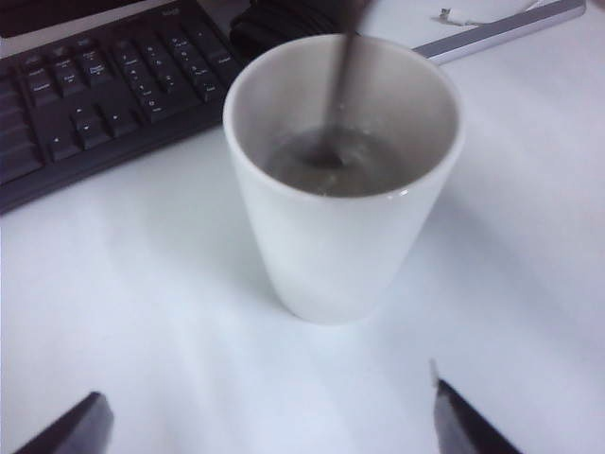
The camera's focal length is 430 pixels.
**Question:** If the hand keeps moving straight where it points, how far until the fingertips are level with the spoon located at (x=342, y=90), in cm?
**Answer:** The spoon located at (x=342, y=90) is 11.5 cm ahead.

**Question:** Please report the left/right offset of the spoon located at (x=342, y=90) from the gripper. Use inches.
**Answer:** About 0.8 in right.

